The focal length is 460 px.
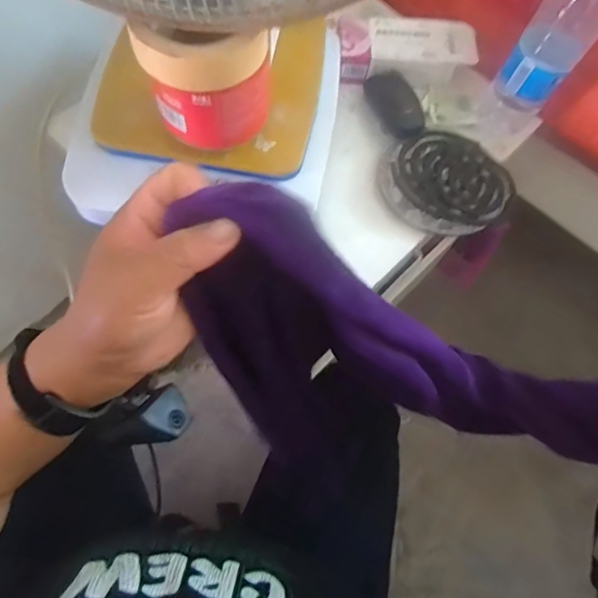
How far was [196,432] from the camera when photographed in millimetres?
865

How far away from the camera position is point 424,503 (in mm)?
881

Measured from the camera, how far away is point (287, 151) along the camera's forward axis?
1.496ft

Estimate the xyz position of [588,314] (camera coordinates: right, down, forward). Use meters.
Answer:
(0.554, 0.030, 0.873)

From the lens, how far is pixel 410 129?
1.676 feet

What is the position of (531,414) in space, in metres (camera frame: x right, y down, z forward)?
(0.188, 0.094, 0.370)

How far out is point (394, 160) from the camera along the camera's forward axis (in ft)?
1.693

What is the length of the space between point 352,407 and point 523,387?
0.245 meters

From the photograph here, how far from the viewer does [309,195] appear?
0.456 m

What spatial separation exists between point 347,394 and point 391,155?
0.297 m

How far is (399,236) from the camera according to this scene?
1.641 ft

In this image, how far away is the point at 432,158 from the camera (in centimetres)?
51.0

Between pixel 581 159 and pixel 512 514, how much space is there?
0.594 meters

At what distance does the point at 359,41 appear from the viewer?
0.546 metres

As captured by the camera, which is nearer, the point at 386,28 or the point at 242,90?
the point at 242,90

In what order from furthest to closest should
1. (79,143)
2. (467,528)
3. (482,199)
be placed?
1. (467,528)
2. (482,199)
3. (79,143)

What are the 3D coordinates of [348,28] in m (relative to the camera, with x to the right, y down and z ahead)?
(0.061, -0.329, 0.556)

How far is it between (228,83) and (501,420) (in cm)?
34.7

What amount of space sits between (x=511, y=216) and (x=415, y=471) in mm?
598

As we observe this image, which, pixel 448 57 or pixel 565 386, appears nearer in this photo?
pixel 565 386

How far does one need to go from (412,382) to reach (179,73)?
0.292 m

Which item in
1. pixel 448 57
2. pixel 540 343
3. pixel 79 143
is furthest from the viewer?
pixel 540 343

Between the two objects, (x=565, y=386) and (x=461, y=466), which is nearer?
(x=565, y=386)
